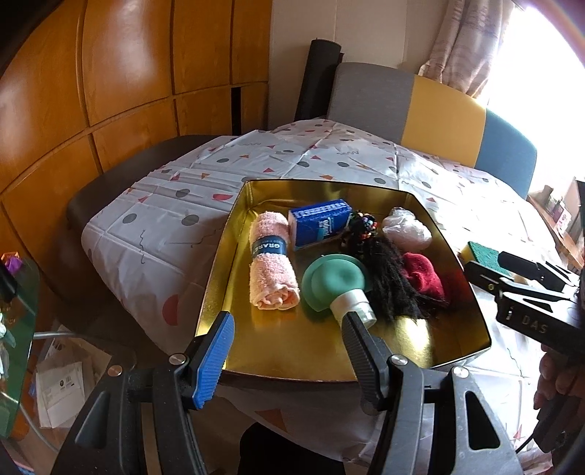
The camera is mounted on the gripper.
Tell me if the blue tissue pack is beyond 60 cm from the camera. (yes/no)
no

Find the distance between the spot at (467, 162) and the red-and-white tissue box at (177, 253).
no red-and-white tissue box in view

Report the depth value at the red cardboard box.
no red cardboard box in view

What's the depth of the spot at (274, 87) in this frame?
119.3 cm

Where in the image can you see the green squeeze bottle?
(333, 278)

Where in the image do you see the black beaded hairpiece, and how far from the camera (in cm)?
(388, 281), 20.9 cm

